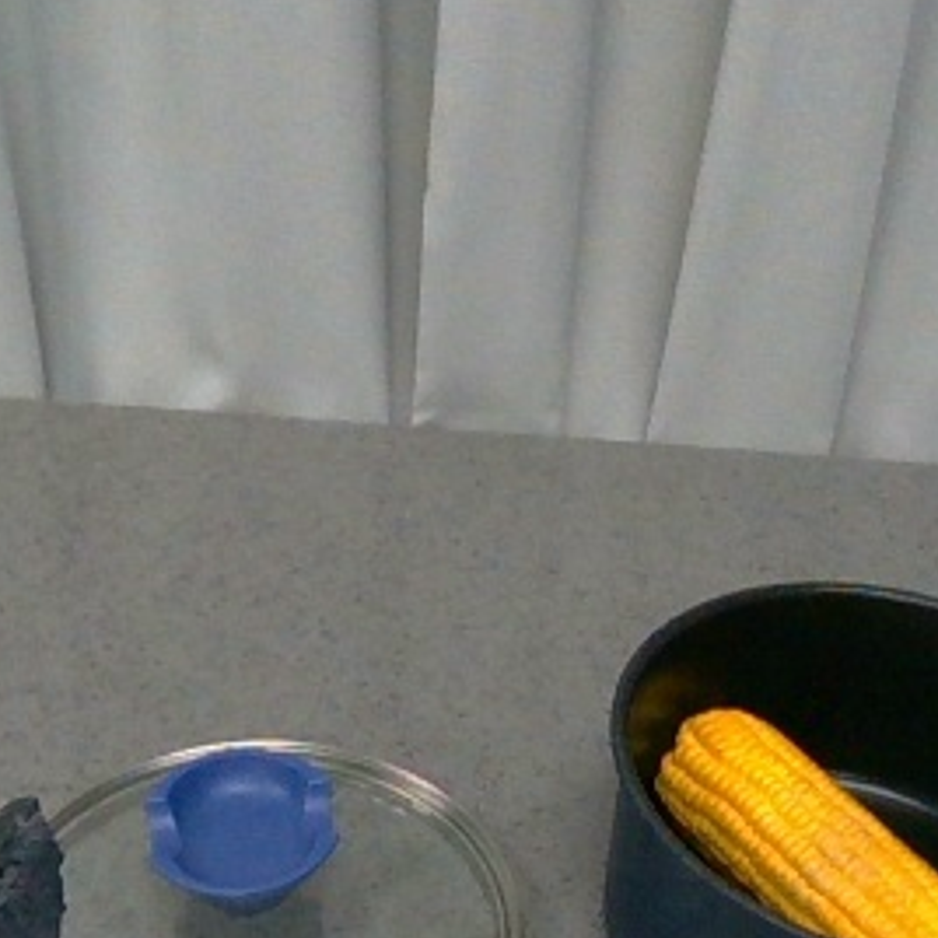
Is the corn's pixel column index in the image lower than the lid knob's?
no
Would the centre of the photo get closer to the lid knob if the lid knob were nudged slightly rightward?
yes
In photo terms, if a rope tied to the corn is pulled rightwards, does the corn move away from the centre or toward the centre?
away from the centre
